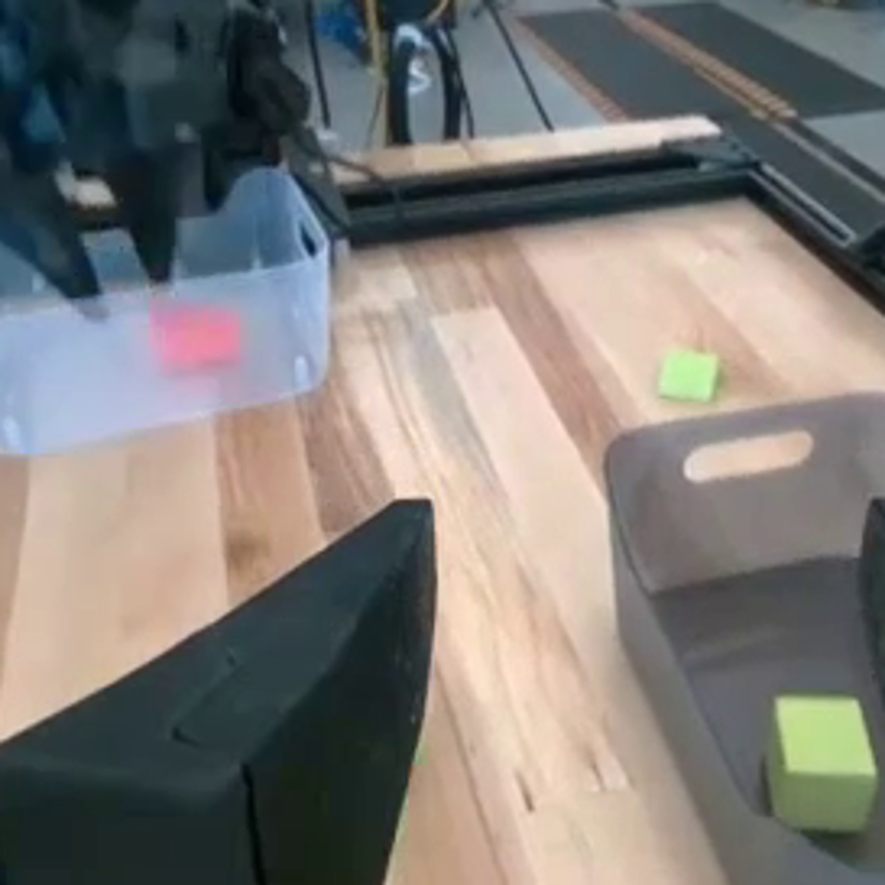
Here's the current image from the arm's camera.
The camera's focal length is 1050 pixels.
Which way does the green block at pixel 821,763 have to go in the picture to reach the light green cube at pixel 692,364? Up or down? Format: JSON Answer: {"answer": "up"}
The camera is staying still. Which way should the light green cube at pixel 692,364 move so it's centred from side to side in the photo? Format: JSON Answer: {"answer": "left"}
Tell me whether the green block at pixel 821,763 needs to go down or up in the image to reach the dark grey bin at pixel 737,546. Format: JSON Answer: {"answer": "up"}
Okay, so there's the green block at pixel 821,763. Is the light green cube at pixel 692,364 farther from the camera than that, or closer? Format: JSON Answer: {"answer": "farther"}
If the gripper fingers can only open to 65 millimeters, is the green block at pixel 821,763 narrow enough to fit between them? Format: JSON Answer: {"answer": true}
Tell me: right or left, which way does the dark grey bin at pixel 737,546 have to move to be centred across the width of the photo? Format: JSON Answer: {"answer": "left"}
